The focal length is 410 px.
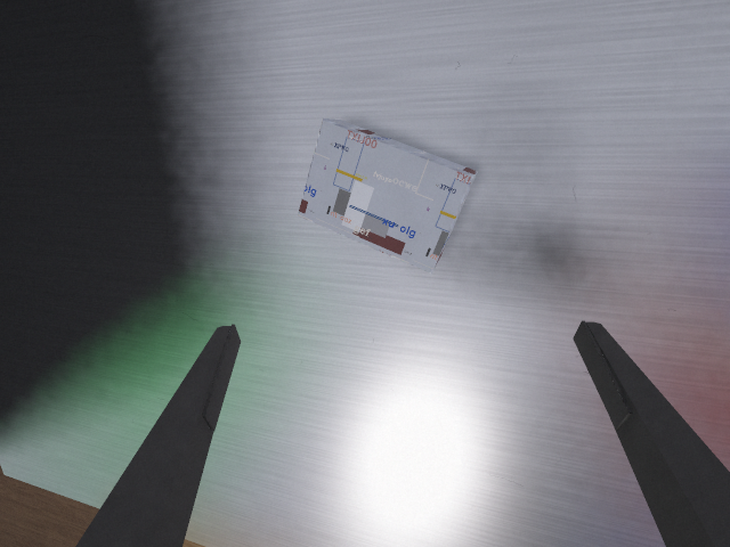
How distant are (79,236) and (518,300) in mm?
302

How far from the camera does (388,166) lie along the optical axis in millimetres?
185

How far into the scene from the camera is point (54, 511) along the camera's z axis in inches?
78.70

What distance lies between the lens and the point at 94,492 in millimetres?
397

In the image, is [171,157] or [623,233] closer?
[623,233]

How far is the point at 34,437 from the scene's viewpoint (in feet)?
1.316

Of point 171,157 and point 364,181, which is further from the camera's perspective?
point 171,157

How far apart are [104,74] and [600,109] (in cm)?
27.3

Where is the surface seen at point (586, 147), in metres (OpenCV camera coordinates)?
(0.097, -0.055, 0.178)

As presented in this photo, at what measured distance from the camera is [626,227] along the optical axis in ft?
0.599

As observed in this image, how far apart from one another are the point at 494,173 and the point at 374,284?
3.39 inches

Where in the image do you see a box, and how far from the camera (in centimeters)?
(384, 193), 18.9 centimeters

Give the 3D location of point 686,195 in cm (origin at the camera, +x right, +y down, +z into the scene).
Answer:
(13.5, -3.3, 17.2)

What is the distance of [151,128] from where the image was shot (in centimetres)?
24.8

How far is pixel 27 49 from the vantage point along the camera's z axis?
10.23 inches

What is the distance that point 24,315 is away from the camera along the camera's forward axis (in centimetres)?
34.6

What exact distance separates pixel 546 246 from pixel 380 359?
113 millimetres

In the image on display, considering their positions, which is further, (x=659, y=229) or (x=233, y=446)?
(x=233, y=446)
